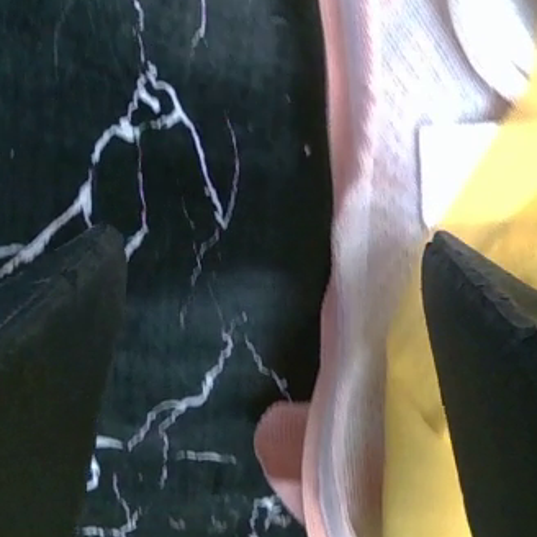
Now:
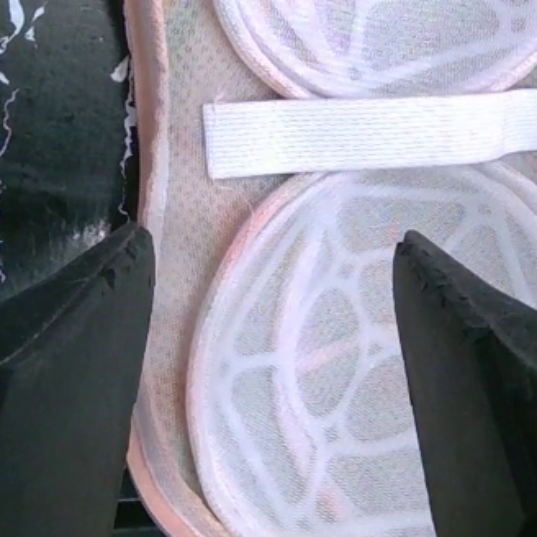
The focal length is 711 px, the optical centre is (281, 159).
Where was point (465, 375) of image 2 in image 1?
on the gripper
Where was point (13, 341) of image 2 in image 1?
on the gripper
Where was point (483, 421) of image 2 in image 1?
on the gripper
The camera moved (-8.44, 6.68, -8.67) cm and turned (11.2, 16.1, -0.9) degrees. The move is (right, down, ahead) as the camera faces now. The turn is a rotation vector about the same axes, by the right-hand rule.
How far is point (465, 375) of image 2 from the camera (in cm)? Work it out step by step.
Same point in image 1: it moves with the camera, so can't triangulate
Estimated depth ≈ 9.1 cm
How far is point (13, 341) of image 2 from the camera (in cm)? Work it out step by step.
Same point in image 1: it moves with the camera, so can't triangulate
Estimated depth ≈ 8.6 cm
